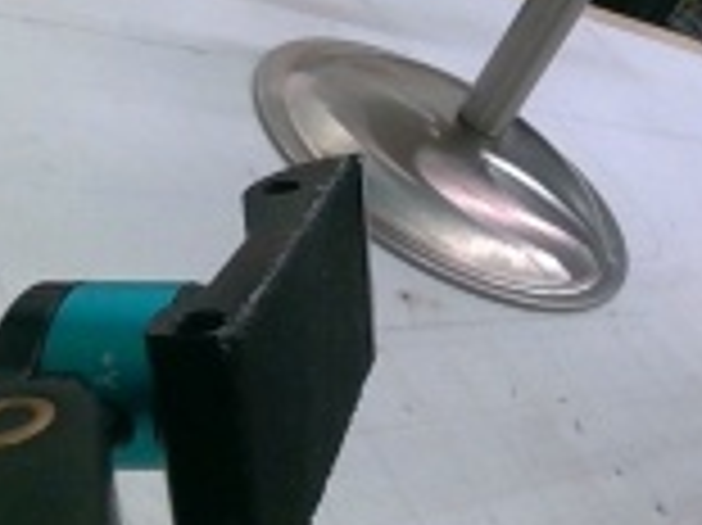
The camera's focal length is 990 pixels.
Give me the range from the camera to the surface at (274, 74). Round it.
Around 0.33m

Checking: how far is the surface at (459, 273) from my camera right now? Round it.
Around 0.29m

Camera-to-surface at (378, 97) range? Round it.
Around 0.35m

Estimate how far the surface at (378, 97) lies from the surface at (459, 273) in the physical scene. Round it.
Around 0.09m

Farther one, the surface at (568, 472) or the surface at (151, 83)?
The surface at (151, 83)

